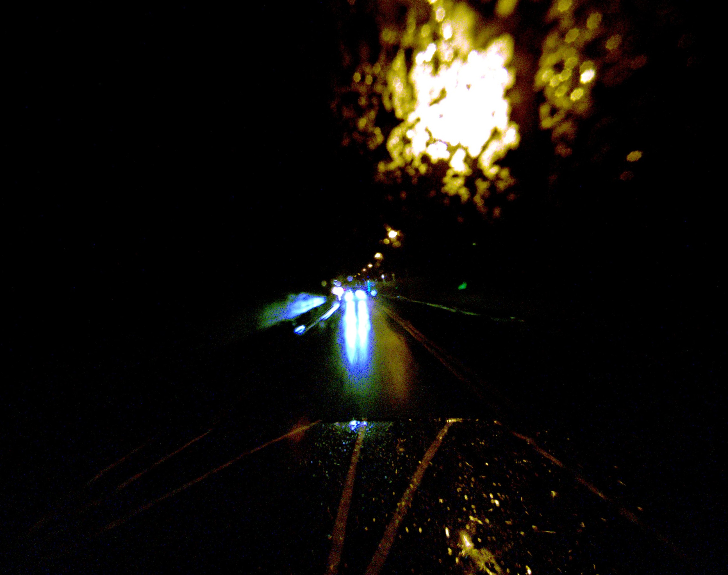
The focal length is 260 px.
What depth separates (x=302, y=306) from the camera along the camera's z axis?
14774mm

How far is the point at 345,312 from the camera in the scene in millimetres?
17211

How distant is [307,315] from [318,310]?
3167mm

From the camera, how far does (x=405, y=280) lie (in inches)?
1440

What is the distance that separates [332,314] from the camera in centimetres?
1649

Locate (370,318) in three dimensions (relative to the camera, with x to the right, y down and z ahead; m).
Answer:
(0.29, 1.51, 13.57)

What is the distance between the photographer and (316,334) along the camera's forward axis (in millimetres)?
9593

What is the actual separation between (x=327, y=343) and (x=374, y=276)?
60007 mm

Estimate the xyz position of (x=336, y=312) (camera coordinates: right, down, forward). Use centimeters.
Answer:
(-202, 152, 1776)

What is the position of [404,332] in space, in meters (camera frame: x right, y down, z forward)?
(1.42, 1.55, 9.42)

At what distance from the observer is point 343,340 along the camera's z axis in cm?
818

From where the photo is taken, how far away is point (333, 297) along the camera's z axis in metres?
35.2

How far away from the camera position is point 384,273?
52.3 m

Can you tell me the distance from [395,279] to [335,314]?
29059mm

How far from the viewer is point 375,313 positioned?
16.1m
